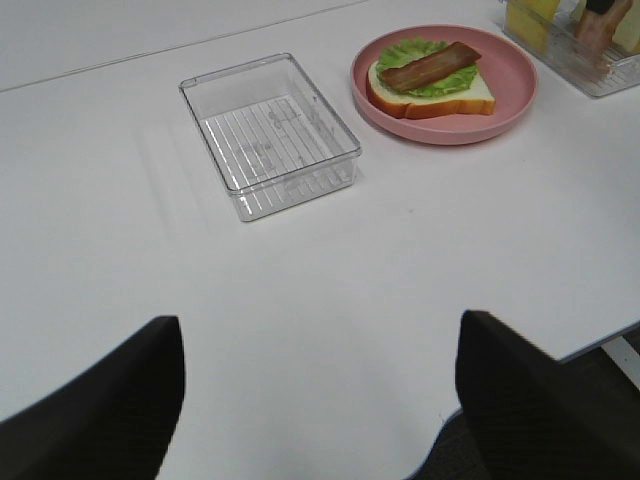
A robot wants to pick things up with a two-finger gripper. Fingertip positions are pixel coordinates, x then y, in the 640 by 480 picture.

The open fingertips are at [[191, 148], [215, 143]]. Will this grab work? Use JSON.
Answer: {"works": true}

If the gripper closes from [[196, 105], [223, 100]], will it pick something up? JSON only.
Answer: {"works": false, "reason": "too_narrow"}

